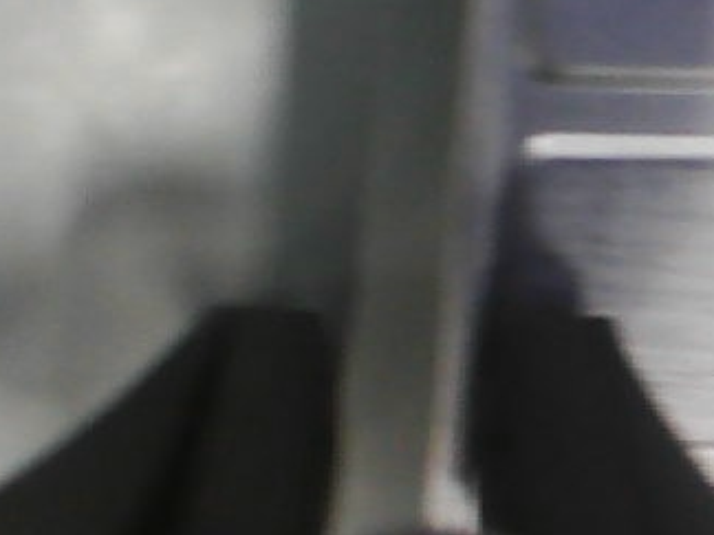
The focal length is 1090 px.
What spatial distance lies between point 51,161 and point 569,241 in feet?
0.189

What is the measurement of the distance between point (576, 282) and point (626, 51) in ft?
0.089

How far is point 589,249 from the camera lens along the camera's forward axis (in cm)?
12.3

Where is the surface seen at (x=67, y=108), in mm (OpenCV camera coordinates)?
(-31, -17, 115)

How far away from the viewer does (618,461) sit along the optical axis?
0.091 metres

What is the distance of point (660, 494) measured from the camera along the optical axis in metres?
0.087

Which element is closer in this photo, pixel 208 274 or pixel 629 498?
pixel 629 498

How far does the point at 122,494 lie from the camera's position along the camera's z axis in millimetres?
79

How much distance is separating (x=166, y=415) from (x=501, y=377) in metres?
0.034

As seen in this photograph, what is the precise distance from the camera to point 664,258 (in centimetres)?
12.3

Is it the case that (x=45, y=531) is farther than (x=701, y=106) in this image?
No

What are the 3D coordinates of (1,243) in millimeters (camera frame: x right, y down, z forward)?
(-39, -3, 121)

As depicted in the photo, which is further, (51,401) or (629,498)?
(51,401)

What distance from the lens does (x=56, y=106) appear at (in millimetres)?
115

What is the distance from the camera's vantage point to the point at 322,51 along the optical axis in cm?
11.4

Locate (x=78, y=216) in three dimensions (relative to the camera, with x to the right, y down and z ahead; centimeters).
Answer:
(-3.1, -0.6, 12.0)

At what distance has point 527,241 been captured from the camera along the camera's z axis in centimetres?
12.2

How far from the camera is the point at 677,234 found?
0.400 feet

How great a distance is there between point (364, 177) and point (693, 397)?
4.8 cm

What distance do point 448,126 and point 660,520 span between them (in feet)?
0.164

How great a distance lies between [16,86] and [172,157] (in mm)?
18
